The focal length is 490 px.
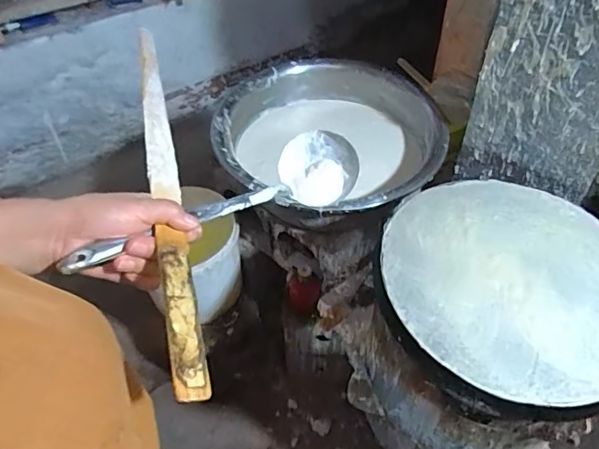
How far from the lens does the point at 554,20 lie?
0.630 m

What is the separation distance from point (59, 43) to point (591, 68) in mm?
1337

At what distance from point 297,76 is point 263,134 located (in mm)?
159

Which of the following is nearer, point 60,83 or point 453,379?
point 453,379

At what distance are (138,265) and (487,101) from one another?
2.204 ft

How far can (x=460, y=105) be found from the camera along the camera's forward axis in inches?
43.39

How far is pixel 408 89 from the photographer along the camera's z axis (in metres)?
1.067

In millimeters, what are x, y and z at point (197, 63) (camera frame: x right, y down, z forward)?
(-346, -555, 1685)

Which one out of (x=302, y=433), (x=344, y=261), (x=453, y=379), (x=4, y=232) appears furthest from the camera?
(x=302, y=433)

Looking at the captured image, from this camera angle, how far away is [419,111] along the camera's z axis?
3.457ft

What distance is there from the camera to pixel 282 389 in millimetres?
1345

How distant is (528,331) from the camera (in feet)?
1.929

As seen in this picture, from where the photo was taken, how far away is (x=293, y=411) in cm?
132.4

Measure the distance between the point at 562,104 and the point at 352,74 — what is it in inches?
21.36

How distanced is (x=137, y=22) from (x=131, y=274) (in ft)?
4.436

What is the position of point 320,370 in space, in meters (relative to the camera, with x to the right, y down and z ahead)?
(0.057, 0.378, 1.295)

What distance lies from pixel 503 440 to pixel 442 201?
1.114 ft

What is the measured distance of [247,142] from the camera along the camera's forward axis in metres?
1.213

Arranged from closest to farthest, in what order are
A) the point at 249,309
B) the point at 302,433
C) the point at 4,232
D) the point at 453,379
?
the point at 4,232, the point at 453,379, the point at 249,309, the point at 302,433

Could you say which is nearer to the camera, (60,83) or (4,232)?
(4,232)

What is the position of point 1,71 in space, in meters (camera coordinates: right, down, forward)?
(-0.802, -0.414, 1.355)

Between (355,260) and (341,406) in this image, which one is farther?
(341,406)

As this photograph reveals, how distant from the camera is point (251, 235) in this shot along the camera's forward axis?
120.6 centimetres
